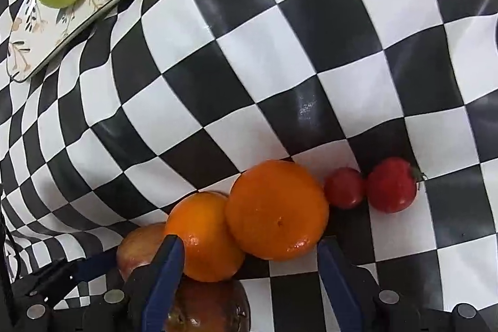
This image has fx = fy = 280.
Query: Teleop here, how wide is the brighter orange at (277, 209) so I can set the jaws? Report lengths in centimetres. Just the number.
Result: 6.2
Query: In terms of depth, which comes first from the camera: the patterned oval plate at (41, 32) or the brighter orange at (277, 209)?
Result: brighter orange
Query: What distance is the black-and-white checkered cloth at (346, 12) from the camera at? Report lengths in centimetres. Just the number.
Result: 11.6
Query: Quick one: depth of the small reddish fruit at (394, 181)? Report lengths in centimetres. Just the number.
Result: 14.4
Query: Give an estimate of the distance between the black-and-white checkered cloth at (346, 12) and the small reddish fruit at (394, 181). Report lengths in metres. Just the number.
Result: 0.094
